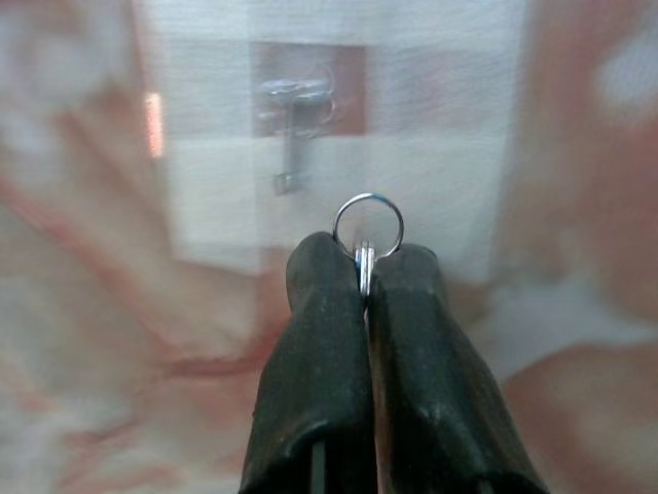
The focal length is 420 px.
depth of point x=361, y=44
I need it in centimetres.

around 9.6 centimeters

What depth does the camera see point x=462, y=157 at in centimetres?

around 10.1 centimeters

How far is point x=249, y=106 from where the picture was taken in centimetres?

around 10.7 centimeters

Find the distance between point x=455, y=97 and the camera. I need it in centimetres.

around 9.6 centimeters

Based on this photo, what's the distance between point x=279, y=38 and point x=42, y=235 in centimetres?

around 11.7 centimeters

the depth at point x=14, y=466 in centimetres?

around 24.1 centimeters

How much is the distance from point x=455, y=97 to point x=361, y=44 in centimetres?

around 2.5 centimeters

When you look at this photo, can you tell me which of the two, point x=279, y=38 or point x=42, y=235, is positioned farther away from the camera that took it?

point x=42, y=235

